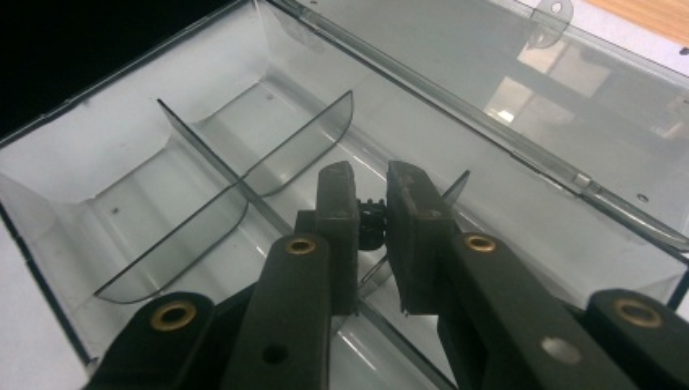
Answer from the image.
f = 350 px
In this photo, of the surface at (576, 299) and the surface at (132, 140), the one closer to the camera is the surface at (576, 299).
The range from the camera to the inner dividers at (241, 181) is 0.131 m.
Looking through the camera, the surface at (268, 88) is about 0.188 m away.
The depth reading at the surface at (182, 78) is 0.199 m.
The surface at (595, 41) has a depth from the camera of 0.192 m.
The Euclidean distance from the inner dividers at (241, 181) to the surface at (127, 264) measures 0.063 m.
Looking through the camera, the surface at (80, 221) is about 0.157 m away.
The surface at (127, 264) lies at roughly 0.145 m from the camera.
